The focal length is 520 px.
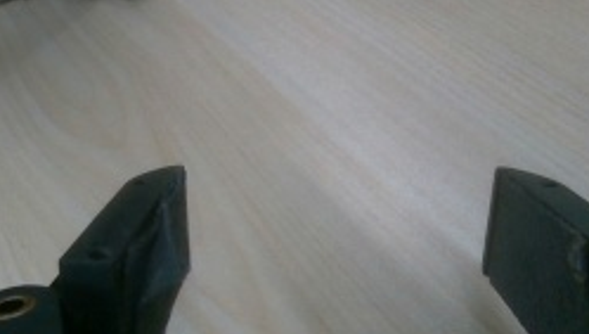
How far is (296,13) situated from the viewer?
0.17m

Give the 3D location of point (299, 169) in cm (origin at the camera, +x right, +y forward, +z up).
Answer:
(0.1, 14.4, -0.1)

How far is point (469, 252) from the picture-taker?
0.406ft

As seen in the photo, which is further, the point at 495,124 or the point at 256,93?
the point at 256,93

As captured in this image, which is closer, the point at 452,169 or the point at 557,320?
the point at 557,320

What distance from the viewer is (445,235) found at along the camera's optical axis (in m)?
0.13

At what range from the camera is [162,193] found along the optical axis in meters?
0.09

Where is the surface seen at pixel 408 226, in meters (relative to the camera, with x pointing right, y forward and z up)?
(0.029, 0.130, -0.015)

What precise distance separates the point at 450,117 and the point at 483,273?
1.72 inches

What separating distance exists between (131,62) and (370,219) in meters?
0.10

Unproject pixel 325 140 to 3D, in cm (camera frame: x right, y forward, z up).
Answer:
(0.9, 14.7, 0.7)

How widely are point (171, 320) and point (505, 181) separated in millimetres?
89

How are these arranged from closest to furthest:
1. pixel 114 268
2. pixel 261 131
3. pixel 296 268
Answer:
1. pixel 114 268
2. pixel 296 268
3. pixel 261 131

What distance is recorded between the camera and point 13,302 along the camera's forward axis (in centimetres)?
6.5

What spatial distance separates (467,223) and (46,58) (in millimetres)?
159

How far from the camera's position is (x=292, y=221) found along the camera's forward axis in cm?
13.8

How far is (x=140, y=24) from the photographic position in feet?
0.61

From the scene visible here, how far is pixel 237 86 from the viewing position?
163 mm

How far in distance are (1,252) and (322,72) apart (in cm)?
11.2

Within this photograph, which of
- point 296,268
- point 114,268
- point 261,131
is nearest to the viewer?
point 114,268

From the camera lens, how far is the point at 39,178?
0.541ft
